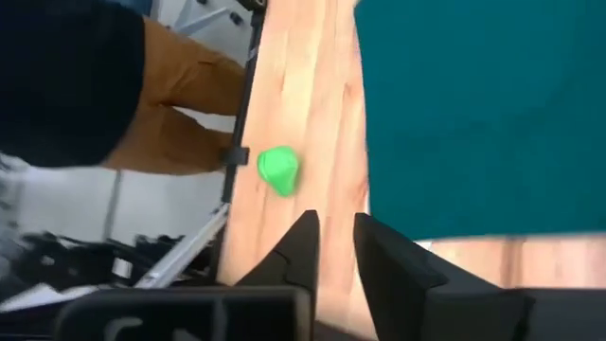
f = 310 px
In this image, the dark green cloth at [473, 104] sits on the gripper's right.
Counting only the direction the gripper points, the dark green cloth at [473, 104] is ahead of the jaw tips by 20.4 cm.
